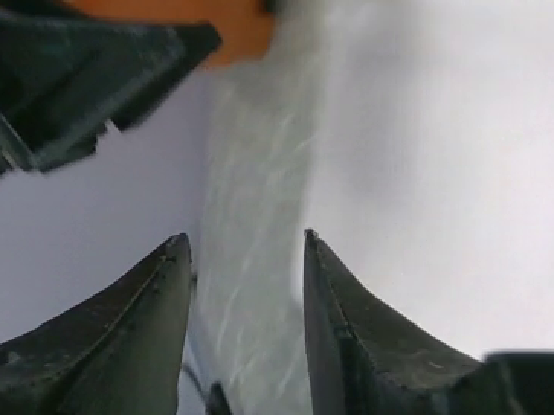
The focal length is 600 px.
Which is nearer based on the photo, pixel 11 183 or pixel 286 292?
pixel 286 292

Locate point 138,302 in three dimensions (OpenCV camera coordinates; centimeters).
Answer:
(-2.3, 1.5, 9.8)

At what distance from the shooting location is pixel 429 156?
0.888 ft

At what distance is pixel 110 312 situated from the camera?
9.5 cm

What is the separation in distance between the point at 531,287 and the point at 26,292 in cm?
74.6

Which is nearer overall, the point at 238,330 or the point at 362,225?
the point at 362,225

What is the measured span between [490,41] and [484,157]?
1.74 inches

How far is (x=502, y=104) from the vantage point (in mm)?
218

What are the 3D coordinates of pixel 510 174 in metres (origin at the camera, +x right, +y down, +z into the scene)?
(0.083, -0.012, 0.214)

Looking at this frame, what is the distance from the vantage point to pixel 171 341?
119mm

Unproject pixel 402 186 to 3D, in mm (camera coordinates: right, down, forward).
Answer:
(61, -10, 293)

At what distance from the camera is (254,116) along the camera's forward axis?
561 mm

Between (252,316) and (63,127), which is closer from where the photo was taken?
(63,127)

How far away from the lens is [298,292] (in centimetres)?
47.3

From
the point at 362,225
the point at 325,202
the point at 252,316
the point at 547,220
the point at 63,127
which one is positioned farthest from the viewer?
the point at 252,316

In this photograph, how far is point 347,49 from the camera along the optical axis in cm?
37.6

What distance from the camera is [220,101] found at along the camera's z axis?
0.67m

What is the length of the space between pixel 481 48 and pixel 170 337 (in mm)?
178

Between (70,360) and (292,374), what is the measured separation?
441mm

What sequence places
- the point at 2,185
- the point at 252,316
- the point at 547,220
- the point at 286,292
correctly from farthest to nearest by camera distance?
1. the point at 2,185
2. the point at 252,316
3. the point at 286,292
4. the point at 547,220

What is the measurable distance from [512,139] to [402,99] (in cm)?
10.2

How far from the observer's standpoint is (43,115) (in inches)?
10.23
